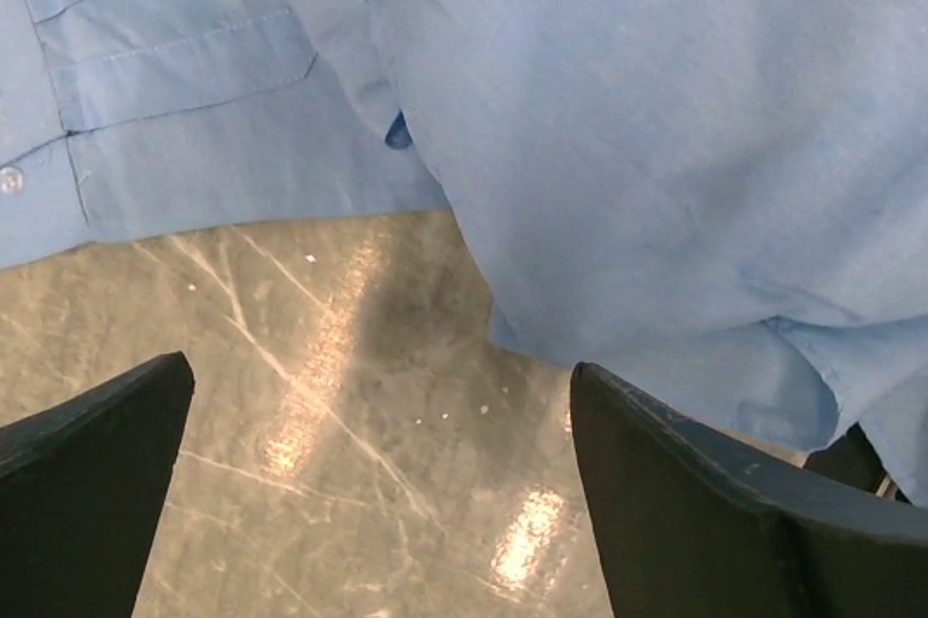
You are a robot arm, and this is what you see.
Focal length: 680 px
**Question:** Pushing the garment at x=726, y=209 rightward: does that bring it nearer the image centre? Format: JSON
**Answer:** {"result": "no"}

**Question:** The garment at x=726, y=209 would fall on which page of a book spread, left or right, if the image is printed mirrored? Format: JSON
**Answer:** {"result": "left"}

